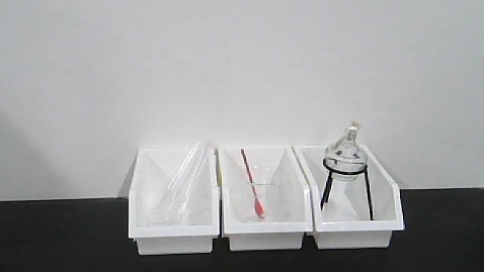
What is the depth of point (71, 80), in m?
0.96
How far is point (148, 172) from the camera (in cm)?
103.3
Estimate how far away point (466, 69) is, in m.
1.00
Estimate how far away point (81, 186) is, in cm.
105.2
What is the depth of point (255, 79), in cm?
98.2
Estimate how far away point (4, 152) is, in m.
1.01
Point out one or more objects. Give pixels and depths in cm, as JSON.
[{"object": "small beaker in bin", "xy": [260, 195], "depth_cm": 99.4}, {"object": "red glass dropper", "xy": [258, 205], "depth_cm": 98.5}, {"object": "black metal tripod stand", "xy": [326, 192], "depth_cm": 105.3}, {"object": "clear glass tubes", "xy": [178, 179], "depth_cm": 103.0}]
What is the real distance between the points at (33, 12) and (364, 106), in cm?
66.2
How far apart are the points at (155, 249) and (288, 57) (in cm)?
44.3
